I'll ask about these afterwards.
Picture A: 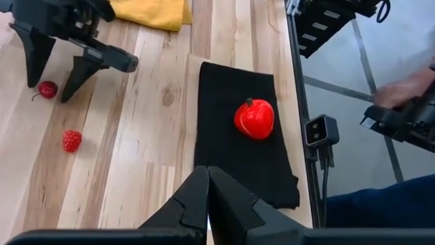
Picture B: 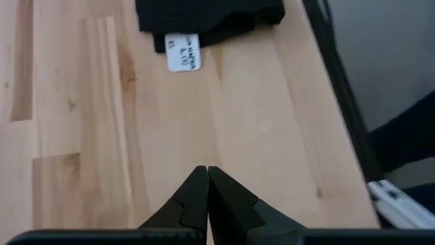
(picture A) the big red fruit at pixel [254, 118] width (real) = 60 mm
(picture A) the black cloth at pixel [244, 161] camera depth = 377 mm
